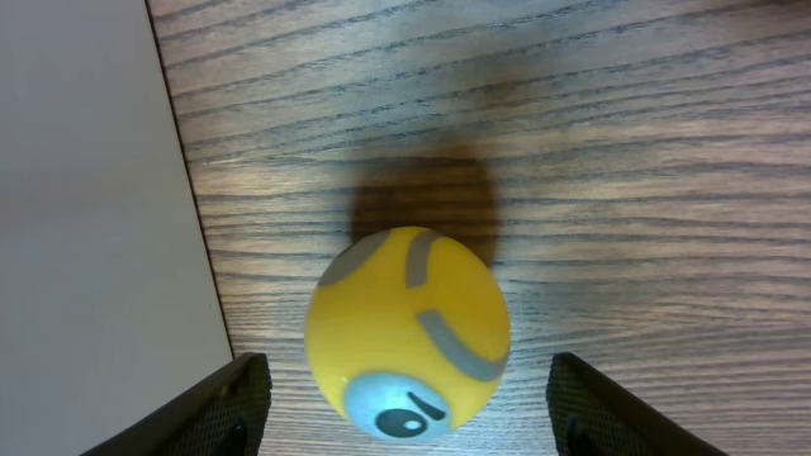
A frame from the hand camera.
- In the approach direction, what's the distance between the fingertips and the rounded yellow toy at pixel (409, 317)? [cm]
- Approx. 0.5 centimetres.
